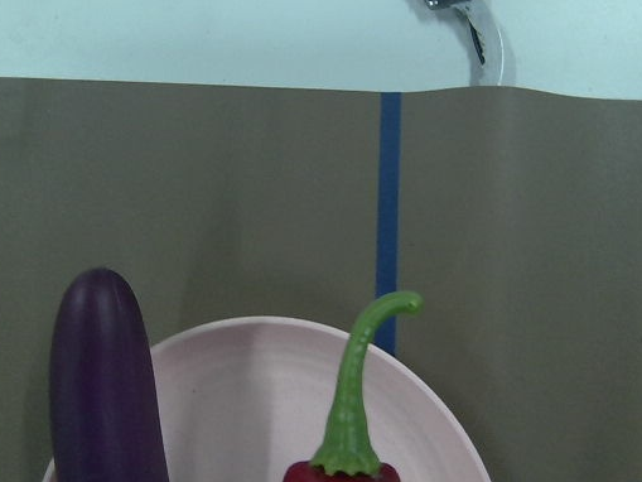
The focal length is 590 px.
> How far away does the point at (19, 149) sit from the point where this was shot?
30.6 cm
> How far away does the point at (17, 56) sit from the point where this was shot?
42.4 cm
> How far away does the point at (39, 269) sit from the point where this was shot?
29.6 cm
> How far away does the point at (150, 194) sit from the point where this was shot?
29.9 cm
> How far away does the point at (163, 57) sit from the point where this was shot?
41.9 cm
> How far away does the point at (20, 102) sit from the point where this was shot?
30.9 cm
